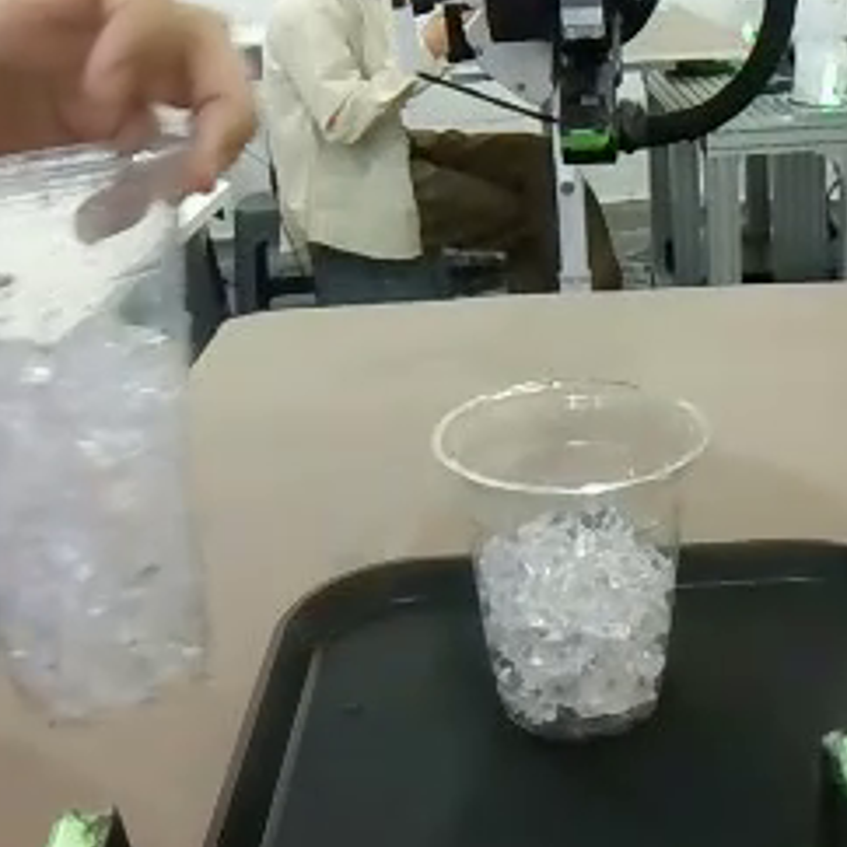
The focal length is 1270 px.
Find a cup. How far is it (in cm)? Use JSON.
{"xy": [547, 589], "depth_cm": 40.5}
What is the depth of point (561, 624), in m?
0.410
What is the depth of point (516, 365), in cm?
77.9
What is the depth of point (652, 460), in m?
0.433
